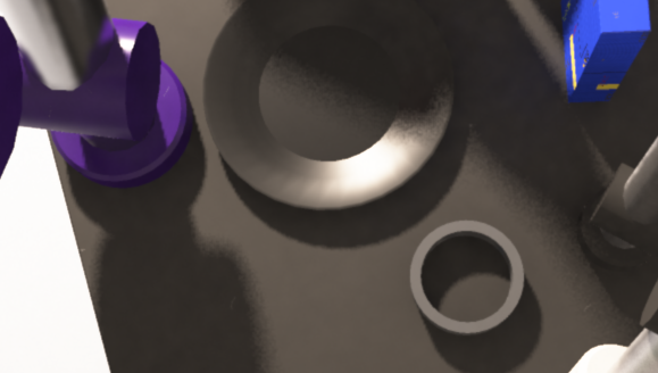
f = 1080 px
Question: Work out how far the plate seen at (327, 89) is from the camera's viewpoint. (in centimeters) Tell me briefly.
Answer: Looks like 95.3 cm.

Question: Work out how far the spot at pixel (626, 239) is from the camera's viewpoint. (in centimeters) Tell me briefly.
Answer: Looks like 81.1 cm.

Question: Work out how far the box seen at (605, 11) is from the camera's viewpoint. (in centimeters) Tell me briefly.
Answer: Looks like 77.4 cm.

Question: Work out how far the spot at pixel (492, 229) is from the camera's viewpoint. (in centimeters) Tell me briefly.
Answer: Looks like 89.4 cm.

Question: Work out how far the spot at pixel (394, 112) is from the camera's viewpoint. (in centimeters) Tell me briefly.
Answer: Looks like 94.3 cm.

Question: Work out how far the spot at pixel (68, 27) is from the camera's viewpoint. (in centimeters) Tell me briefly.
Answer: Looks like 73.5 cm.

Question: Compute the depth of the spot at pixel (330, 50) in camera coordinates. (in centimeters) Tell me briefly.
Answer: Roughly 96.0 cm from the viewpoint.

